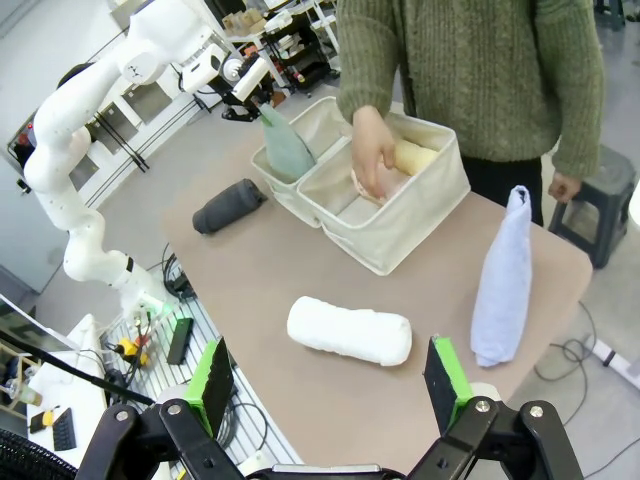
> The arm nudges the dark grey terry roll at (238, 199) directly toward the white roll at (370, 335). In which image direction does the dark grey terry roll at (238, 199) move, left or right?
right
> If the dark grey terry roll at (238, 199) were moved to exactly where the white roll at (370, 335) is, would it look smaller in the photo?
no
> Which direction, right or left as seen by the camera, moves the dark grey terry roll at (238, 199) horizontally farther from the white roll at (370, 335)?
left
